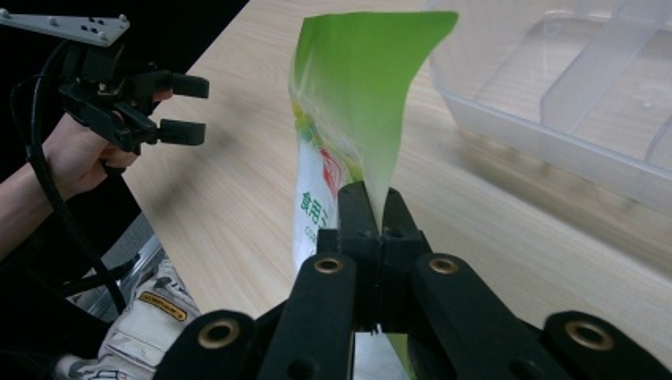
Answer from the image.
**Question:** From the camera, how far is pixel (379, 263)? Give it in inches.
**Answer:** 3.2

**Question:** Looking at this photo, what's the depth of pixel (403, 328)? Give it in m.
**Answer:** 0.082

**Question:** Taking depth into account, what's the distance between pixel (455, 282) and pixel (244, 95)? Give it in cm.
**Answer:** 44.2

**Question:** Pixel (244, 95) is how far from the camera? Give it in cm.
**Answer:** 45.9

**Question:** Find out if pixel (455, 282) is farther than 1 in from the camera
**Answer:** Yes.

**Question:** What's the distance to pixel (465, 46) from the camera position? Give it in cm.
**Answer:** 25.6

